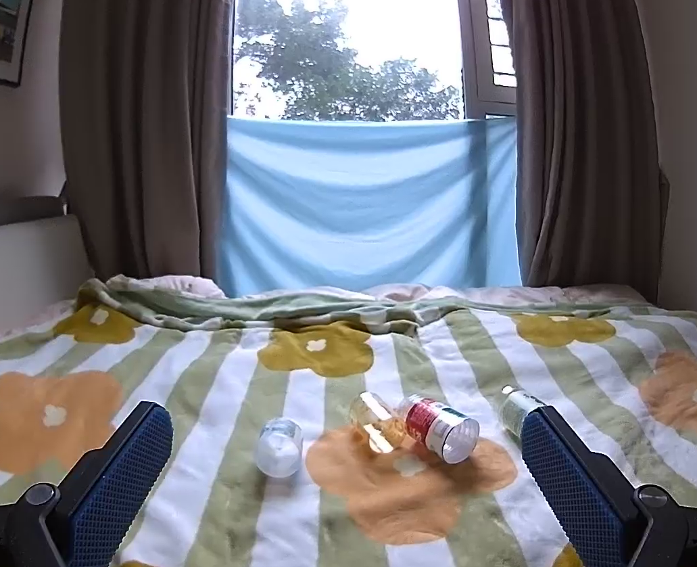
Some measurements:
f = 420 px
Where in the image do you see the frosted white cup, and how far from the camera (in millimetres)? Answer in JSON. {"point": [280, 446], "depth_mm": 486}
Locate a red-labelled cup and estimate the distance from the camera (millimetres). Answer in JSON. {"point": [439, 426], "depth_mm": 511}
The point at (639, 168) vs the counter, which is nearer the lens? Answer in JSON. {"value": null}
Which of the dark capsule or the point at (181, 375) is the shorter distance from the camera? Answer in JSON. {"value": null}
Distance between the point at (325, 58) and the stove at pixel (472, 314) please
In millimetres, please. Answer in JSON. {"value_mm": null}
